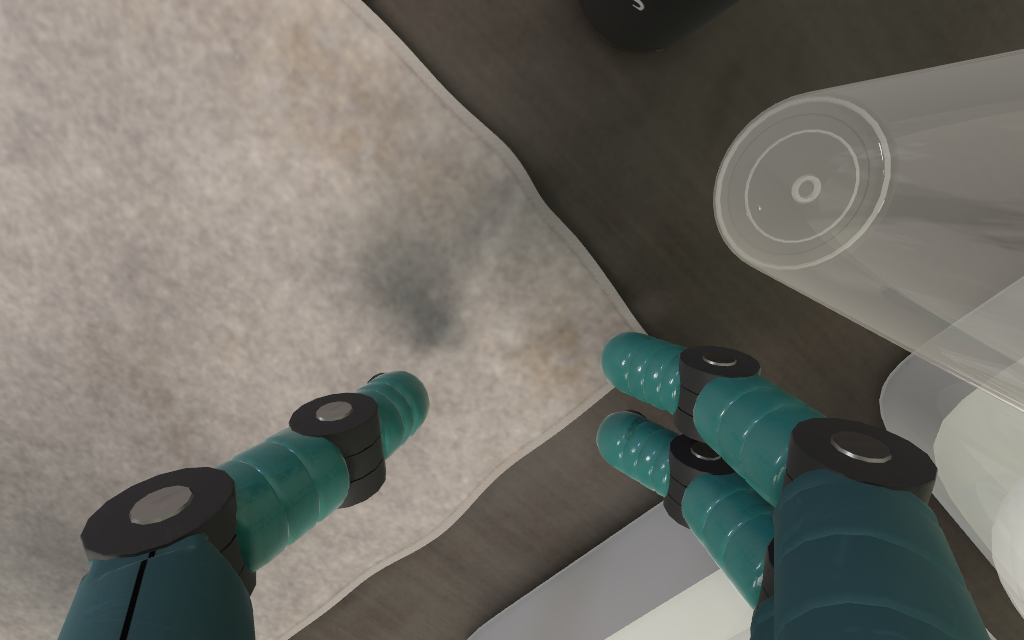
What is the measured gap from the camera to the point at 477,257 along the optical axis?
14.2cm

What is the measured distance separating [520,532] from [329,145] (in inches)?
5.85

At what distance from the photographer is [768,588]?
79 millimetres

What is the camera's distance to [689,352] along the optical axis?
10.5cm

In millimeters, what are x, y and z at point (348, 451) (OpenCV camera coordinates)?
(-34, 27, 97)

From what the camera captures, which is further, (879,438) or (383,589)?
(383,589)

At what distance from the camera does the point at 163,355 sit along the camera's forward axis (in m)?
0.157

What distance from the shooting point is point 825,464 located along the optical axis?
0.216 feet

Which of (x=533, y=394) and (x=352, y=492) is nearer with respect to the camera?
(x=352, y=492)

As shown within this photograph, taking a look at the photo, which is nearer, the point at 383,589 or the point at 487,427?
the point at 487,427

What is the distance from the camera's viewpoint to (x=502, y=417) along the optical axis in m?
0.160

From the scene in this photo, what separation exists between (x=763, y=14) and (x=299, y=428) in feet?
0.486

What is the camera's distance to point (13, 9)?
124 mm

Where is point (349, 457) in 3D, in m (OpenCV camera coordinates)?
(-0.034, 0.028, 0.098)

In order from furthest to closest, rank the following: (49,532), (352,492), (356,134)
(49,532) > (356,134) > (352,492)

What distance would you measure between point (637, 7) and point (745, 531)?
9.9 centimetres

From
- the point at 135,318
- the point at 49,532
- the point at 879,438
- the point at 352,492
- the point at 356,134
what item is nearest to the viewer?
the point at 879,438

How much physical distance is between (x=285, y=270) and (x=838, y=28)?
16.6 cm

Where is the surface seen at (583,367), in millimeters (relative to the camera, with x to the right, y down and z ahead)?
(23, 15, 152)

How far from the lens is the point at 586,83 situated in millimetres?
127

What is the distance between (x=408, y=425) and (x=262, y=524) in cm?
4.0

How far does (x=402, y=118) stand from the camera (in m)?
0.129

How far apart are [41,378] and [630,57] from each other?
0.706ft
